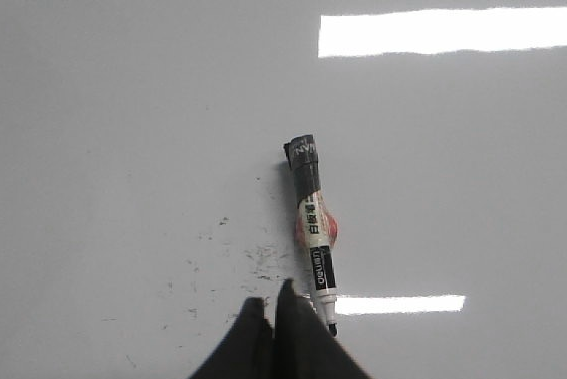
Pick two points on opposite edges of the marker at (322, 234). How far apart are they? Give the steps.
Physical size ≈ 2.8 cm
Opposite edges: (297, 238), (336, 232)
Apparent size = √((336 - 297)² + (238 - 232)²) = 39 px
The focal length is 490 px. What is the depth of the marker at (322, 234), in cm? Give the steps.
Depth = focal length · physical size / apparent size = 490 · 2.8 / 39 = 35.2 cm
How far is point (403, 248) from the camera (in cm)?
35.6
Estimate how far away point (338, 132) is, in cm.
37.3
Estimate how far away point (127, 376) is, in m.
0.331
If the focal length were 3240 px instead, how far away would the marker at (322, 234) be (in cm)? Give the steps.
Depth = focal length · physical size / apparent size = 3240 · 2.8 / 39 = 232.6 cm
